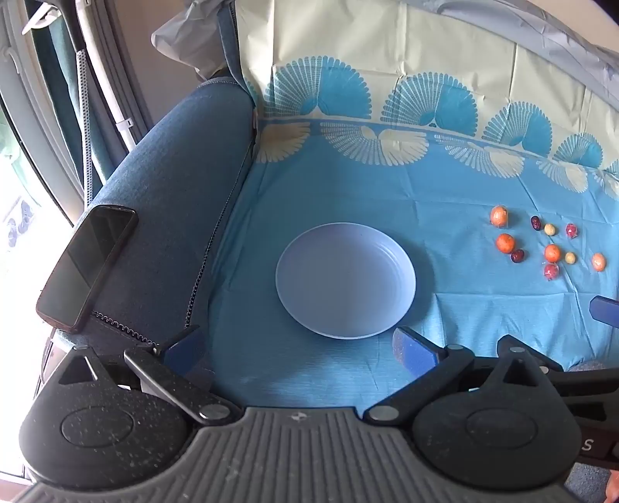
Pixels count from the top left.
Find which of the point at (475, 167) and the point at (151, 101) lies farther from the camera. point at (151, 101)
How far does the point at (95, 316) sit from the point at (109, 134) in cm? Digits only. 73.9
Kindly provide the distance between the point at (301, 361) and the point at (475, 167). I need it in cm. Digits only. 58.8
